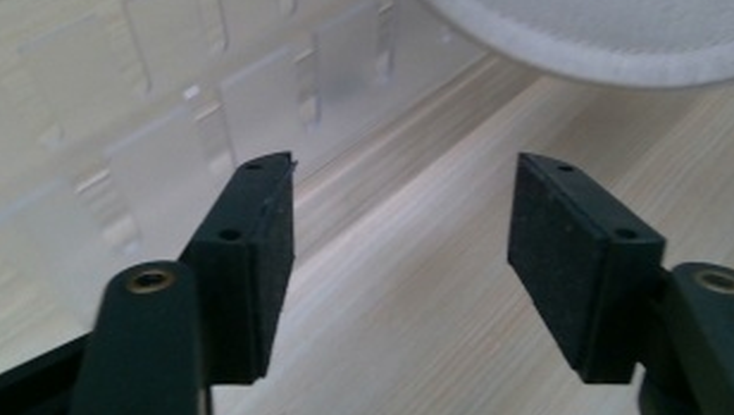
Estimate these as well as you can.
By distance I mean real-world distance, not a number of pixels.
Between pixel column 456, row 218 and pixel column 453, row 275, the distance is 2.6 cm.
Pixel column 456, row 218 lies at roughly 21.1 cm from the camera.
The real-world distance between pixel column 442, row 182 and pixel column 537, row 89 is approximately 7.6 cm.
The depth of pixel column 537, row 89 is 25.2 cm.
